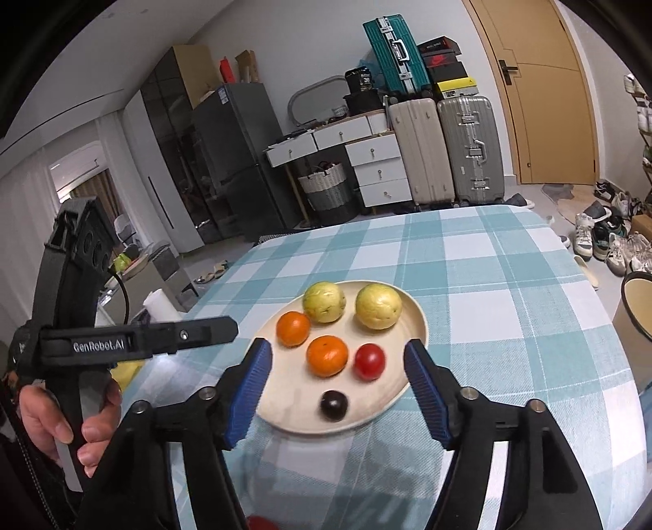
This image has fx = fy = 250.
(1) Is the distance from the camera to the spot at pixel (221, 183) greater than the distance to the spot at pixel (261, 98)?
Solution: yes
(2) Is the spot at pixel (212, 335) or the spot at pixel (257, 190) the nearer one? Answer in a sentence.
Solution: The spot at pixel (212, 335) is closer to the camera.
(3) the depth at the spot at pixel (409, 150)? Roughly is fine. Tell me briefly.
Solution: Approximately 1.6 m.
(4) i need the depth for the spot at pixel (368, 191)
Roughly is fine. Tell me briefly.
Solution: Looks like 1.9 m.
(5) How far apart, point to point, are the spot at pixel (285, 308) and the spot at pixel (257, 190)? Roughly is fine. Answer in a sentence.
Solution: I get 2.1 m.
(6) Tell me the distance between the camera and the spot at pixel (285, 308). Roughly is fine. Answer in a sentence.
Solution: The depth is 0.3 m.
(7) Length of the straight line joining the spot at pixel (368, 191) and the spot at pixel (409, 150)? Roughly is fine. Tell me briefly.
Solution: 0.5 m or so.
